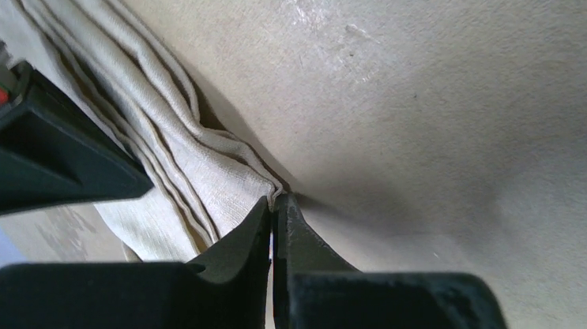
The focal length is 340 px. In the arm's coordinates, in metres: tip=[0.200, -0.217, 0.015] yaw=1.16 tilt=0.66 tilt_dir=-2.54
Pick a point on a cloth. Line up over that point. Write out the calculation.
Cloth: pixel (36, 3)
Spot straight below the gripper: (286, 195)
Offset right in the picture ≈ -0.157 m
Offset up in the picture ≈ 0.071 m
Picture right, in the arm's axes = (cos(yaw), sin(yaw)) = (cos(1.16), sin(1.16)) = (0.399, 0.917)
Picture up, in the arm's axes = (-sin(yaw), cos(yaw)) = (-0.917, 0.399)
Move = offset right × picture right + offset up × picture up = -0.157 × (0.399, 0.917) + 0.071 × (-0.917, 0.399) = (-0.128, -0.116) m
Goal = tip + move = (0.200, -0.217) + (-0.128, -0.116) = (0.072, -0.333) m
Distance to move = √((-0.128)² + (-0.116)²) = 0.173 m
Lined up to begin with (within 0.02 m)? 0.173 ≥ 0.02, so no
